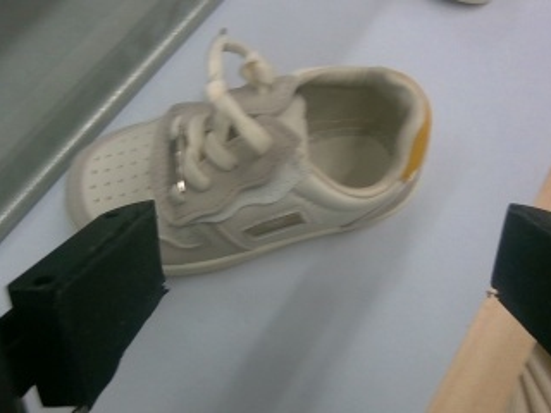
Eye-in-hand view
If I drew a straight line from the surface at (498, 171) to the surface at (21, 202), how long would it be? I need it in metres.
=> 0.252 m
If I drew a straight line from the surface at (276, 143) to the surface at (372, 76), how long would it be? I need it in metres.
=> 0.054 m
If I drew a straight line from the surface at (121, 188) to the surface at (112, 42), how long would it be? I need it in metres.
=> 0.114 m
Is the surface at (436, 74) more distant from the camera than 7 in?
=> Yes
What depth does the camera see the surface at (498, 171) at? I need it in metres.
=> 0.199 m
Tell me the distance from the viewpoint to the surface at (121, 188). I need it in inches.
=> 6.3 in
